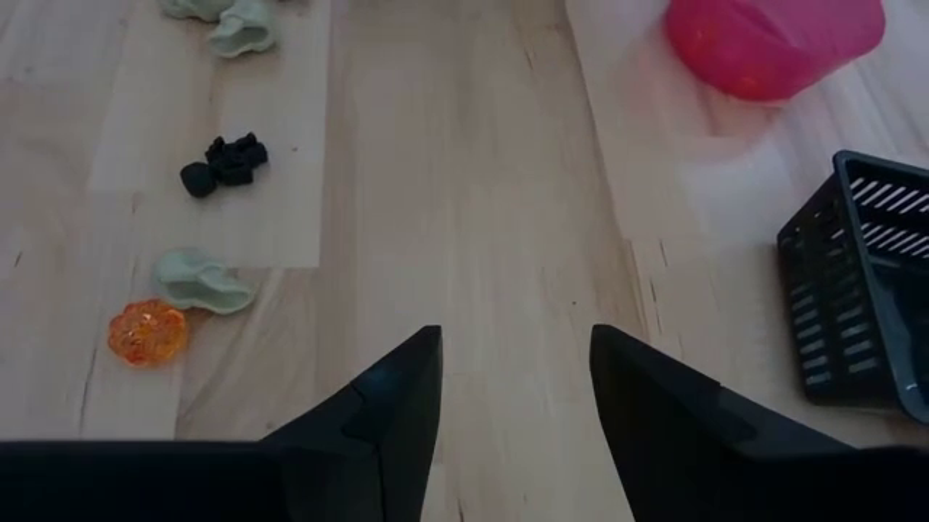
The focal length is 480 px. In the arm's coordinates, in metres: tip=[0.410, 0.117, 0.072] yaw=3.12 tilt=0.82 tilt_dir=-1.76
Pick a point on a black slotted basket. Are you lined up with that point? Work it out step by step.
Black slotted basket: at (852, 241)
Where the gripper would land if it went straight down: (457, 401)
Gap right in the picture ~ 0.150 m
Gap up in the picture ~ 0.058 m
Picture right, in the arm's axes = (cos(yaw), sin(yaw)) = (cos(3.12), sin(3.12)) = (-1.000, 0.022)
Picture up, in the arm's axes = (-sin(yaw), cos(yaw)) = (-0.022, -1.000)
Move = gap right * picture right + gap up * picture up = 0.150 * (-1.000, 0.022) + 0.058 * (-0.022, -1.000) = (-0.151, -0.055) m
Target = tip + move = (0.410, 0.117) + (-0.151, -0.055) = (0.259, 0.062) m
Length of the move = sqrt((-0.151)**2 + (-0.055)**2) = 0.161 m
Lined up (within 0.02 m)? 0.161 >= 0.02, so no
